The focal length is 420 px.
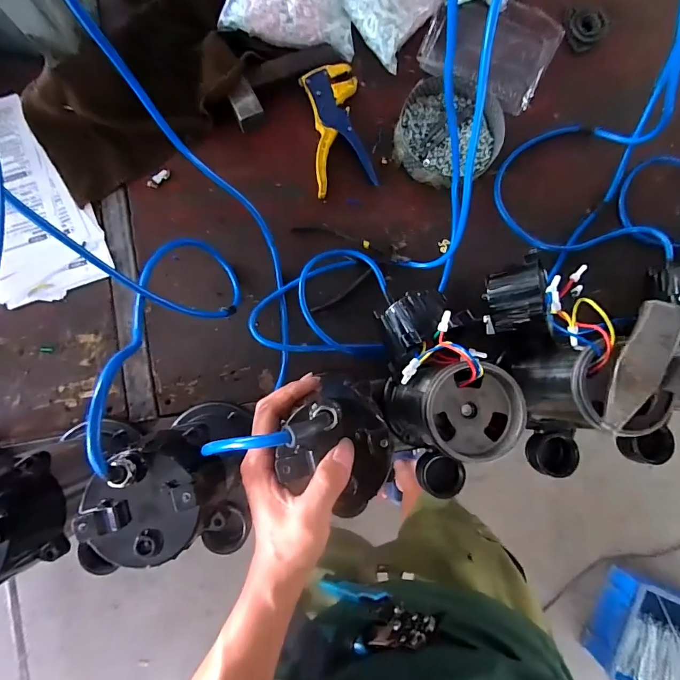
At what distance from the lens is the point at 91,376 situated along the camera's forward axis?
53.0 cm

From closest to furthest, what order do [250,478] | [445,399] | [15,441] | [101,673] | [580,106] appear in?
1. [250,478]
2. [445,399]
3. [15,441]
4. [580,106]
5. [101,673]

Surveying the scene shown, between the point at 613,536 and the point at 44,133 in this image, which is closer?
the point at 44,133

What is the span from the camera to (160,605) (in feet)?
4.54

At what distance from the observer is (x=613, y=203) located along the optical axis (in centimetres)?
59.1

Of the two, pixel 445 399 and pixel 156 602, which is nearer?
pixel 445 399

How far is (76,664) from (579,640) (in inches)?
63.16

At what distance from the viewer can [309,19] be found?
544 millimetres

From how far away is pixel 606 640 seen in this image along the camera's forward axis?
131.4cm

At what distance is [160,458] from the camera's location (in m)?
0.31

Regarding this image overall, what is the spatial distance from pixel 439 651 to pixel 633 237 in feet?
1.88

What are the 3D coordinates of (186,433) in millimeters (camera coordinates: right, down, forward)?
(-130, 79, 352)

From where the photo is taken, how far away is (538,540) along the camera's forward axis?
1.37 m

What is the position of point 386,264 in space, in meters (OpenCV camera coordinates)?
(0.062, -0.101, 0.560)

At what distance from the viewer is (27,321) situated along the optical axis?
1.746ft

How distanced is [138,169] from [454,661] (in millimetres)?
632

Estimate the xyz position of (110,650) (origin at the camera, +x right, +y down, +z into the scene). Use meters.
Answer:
(-0.718, 0.972, 1.298)

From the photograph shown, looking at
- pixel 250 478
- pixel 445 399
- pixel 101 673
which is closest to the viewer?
pixel 250 478

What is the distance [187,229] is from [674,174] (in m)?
0.70

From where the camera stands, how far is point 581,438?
1.36 meters

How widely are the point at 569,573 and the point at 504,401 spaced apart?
1.33 meters

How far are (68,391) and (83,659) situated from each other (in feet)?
4.07

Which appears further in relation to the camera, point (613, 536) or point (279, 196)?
point (613, 536)
